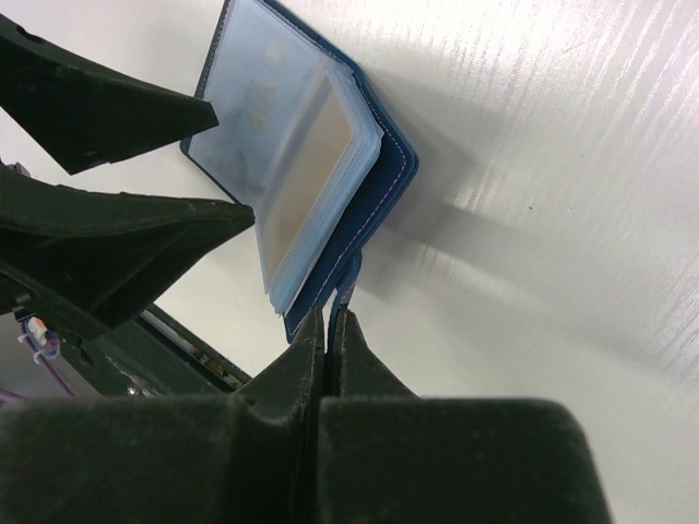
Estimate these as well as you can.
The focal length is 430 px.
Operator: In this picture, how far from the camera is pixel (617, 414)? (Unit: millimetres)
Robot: 172 mm
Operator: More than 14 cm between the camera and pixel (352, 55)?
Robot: yes
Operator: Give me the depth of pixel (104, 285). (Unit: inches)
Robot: 6.4 in
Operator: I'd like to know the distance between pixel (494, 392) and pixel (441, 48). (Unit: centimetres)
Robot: 15.2 cm
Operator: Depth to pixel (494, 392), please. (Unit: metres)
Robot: 0.199 m
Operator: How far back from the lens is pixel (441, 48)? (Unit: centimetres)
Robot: 16.8 cm
